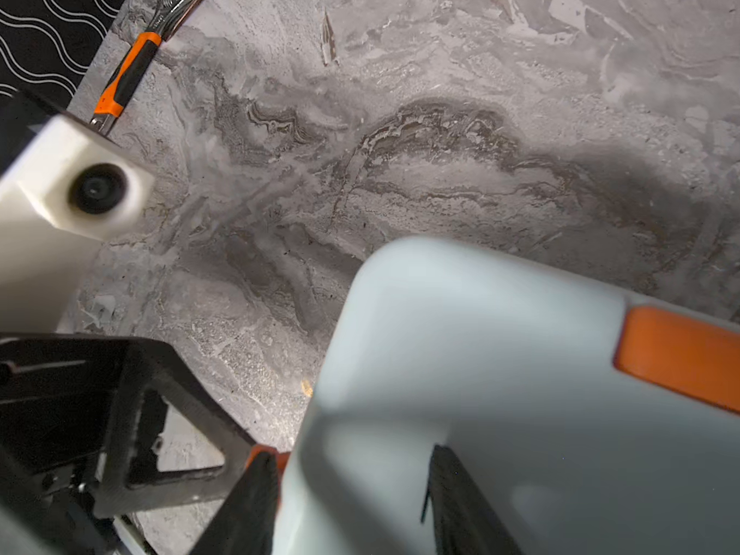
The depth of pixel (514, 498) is 0.086m.
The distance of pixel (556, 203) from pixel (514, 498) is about 0.188m.
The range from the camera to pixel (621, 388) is 0.080m.
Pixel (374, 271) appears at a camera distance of 0.097m.
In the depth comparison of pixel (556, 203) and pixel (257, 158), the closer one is pixel (556, 203).
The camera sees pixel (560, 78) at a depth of 0.237m.
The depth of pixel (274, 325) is 0.268m.
